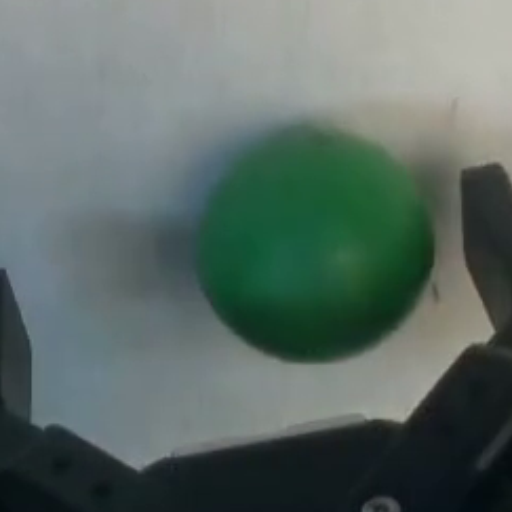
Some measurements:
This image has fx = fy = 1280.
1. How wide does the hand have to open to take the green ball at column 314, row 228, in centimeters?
4.2 centimeters
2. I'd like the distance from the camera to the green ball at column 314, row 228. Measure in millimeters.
222 millimeters
